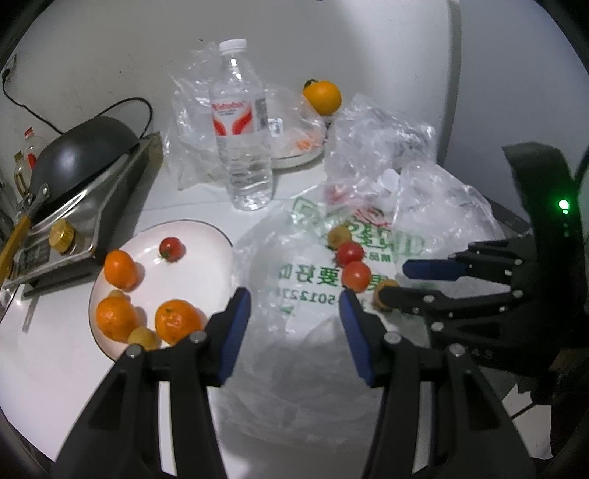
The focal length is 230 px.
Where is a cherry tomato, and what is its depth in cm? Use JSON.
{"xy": [350, 251], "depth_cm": 21.6}
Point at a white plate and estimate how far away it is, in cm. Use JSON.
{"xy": [199, 278], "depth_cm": 21.9}
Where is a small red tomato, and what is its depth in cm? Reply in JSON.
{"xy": [356, 275], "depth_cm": 19.5}
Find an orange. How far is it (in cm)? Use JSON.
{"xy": [179, 318], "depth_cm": 15.0}
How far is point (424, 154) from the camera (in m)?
0.240
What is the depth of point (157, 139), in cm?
48.1
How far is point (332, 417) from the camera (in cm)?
12.3
